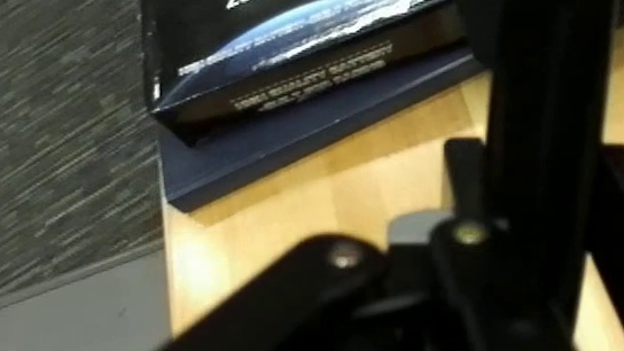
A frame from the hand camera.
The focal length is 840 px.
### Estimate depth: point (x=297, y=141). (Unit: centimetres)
Estimated at 43.5 centimetres.

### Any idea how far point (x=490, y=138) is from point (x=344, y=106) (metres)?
roughly 0.281 metres

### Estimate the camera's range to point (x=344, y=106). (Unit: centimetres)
Somewhere near 42.8 centimetres.

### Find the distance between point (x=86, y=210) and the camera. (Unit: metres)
2.058 metres.

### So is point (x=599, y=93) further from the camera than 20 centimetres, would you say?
no

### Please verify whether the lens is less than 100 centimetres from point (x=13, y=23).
no

